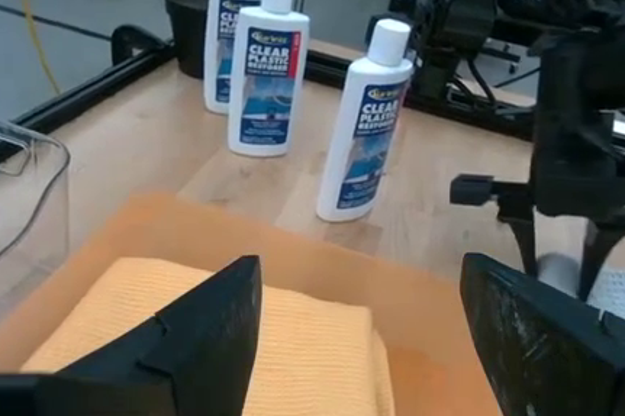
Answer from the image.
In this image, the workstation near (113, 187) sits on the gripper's left.
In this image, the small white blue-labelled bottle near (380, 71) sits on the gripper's right.
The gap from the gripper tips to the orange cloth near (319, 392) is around 16.4 centimeters.
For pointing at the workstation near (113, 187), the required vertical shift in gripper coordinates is down.
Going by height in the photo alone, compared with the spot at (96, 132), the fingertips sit lower.
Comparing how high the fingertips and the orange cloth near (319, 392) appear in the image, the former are higher.
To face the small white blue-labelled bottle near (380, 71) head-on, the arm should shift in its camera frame up.
